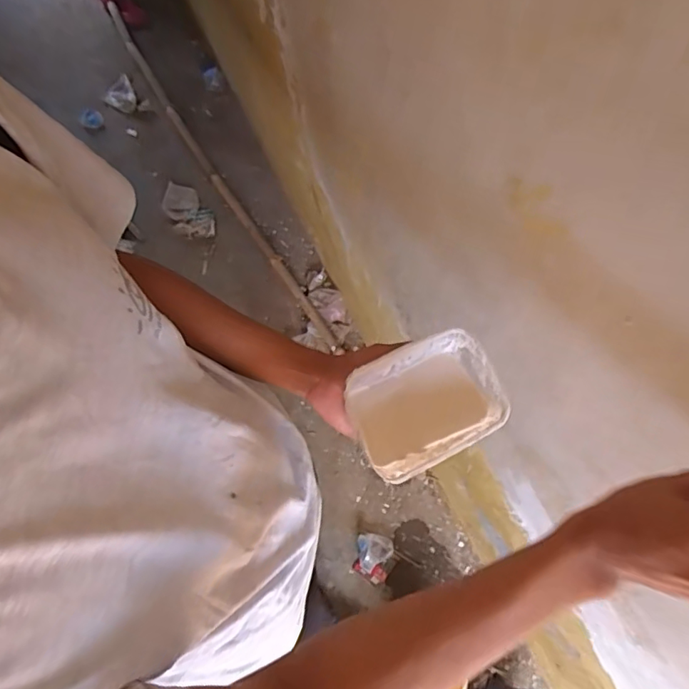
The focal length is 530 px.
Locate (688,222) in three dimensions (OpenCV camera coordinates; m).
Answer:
(0.226, -0.080, 0.349)

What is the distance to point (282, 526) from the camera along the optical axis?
50.2cm

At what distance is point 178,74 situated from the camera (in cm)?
204.3

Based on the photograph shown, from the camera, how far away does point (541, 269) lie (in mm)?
527

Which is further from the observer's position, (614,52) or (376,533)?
(376,533)

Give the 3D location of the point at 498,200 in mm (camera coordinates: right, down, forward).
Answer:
(159, -149, 550)

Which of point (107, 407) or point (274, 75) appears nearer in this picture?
point (107, 407)

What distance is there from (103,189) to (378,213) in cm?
58.3

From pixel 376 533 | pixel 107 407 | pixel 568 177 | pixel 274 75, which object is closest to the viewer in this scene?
pixel 107 407

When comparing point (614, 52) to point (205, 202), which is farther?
point (205, 202)

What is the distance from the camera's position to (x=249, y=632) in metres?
0.501

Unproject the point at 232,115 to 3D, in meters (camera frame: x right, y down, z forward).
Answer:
(-0.397, -0.816, 1.893)

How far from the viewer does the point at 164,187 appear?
73.20 inches

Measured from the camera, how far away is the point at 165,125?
1916 millimetres

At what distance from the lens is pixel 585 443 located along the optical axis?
1.983 feet

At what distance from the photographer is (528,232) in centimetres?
52.2

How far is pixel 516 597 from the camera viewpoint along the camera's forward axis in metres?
0.360

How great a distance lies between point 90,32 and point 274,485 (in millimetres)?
2280

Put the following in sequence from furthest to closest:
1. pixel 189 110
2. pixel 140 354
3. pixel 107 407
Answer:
pixel 189 110 > pixel 140 354 > pixel 107 407

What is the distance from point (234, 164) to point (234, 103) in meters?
0.226

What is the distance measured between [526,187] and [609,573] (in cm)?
32.5

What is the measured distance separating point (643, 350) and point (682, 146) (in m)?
0.174

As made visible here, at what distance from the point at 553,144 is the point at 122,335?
13.98 inches
